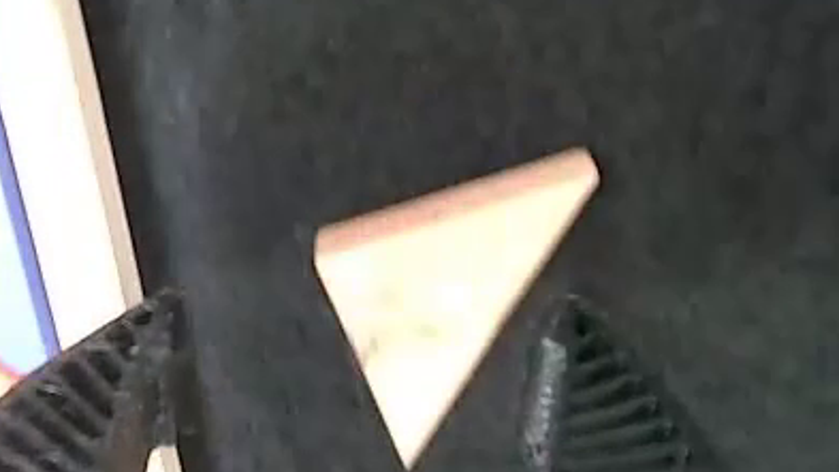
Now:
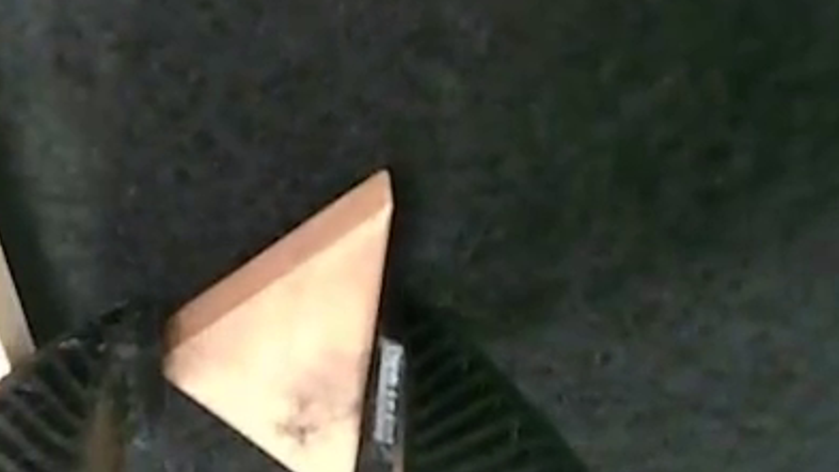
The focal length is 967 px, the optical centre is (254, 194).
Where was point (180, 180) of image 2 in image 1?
[274, 118]
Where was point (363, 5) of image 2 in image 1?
out of view
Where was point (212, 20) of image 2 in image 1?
out of view
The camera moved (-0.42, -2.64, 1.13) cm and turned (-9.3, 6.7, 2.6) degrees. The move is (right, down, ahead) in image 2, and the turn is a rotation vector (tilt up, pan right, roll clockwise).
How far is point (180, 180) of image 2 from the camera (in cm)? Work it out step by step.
Match in image 1: (274, 118)
Lens distortion: small
Corrected for the turn = (274, 118) rotated by (9.3, -6.7, -2.6) degrees = (152, -43)
Parallax in y = -43 - 180 = -223 px
Pixels from centre = -43 - 194 = -237 px
Depth = (focal length * move down - pixels from centre * move ahead) / parallax = (967 * (-2.64) - (-237) * 1.13) / (-223) = (-2552.88 - (-267.81)) / (-223) = -2285.07 / (-223) = 10.2 cm
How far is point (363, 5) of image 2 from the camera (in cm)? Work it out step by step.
Match in image 1: out of view, so can't triangulate
Depth ~ 9.2 cm
